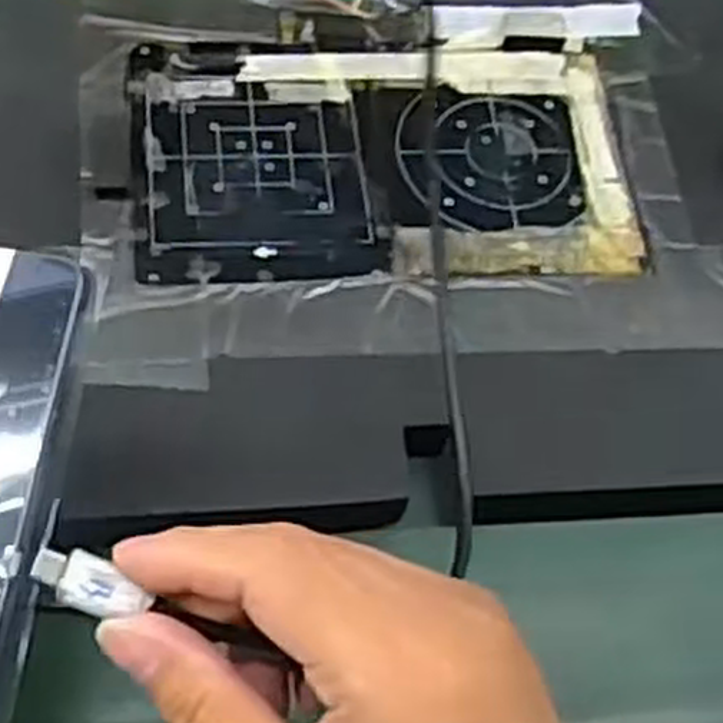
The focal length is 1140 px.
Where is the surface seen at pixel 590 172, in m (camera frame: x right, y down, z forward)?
(0.097, -0.081, 0.502)

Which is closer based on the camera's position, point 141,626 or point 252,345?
point 141,626

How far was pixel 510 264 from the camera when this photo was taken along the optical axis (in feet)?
1.553

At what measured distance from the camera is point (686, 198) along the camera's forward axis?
0.503 meters

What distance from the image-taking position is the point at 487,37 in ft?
1.724

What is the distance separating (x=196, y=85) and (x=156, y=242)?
0.085m

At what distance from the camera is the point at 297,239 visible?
464 mm

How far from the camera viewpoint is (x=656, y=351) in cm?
45.9

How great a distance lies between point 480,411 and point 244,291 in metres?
0.103

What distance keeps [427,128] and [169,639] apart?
295 mm

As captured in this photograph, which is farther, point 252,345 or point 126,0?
point 126,0

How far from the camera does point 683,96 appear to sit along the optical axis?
0.527 m

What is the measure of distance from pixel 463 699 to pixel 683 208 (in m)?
0.306

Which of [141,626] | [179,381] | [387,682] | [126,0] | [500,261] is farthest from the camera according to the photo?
[126,0]

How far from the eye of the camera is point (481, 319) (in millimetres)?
458

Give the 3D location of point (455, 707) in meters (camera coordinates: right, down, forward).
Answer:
(0.020, 0.073, 0.246)

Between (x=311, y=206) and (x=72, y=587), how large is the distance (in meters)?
0.237

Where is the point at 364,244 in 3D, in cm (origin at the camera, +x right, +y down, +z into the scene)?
(0.1, -4.8, 46.9)

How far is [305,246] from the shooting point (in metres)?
0.463

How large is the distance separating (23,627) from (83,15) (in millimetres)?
320

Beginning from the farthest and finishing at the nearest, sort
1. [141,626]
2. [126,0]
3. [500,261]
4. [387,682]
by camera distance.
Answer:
[126,0]
[500,261]
[141,626]
[387,682]

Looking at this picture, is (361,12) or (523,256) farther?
(361,12)

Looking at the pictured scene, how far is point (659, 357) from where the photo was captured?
1.510 ft
